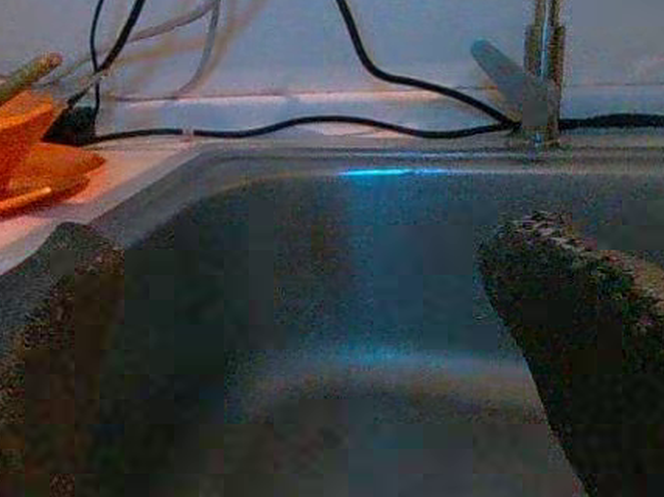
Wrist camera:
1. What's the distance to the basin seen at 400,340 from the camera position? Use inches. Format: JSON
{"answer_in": 18.3}
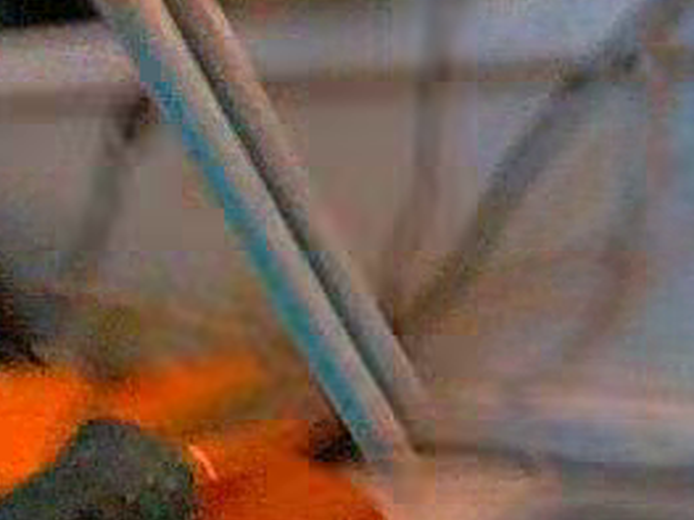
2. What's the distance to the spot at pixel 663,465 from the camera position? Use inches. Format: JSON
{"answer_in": 18.1}
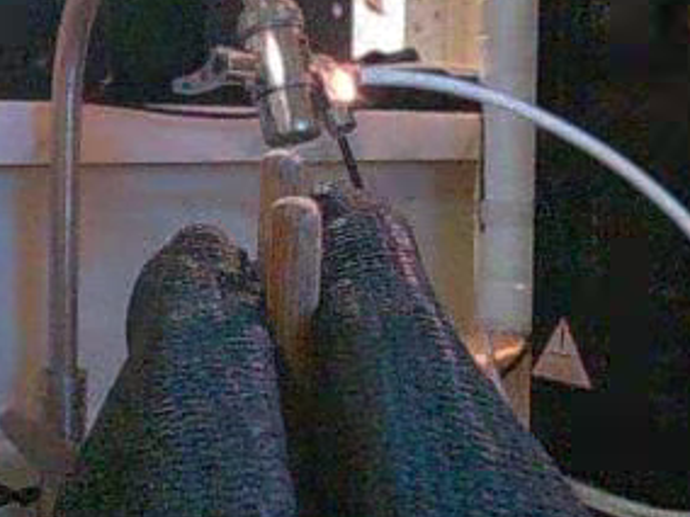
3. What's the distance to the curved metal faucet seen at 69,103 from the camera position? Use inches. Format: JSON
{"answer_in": 18.9}
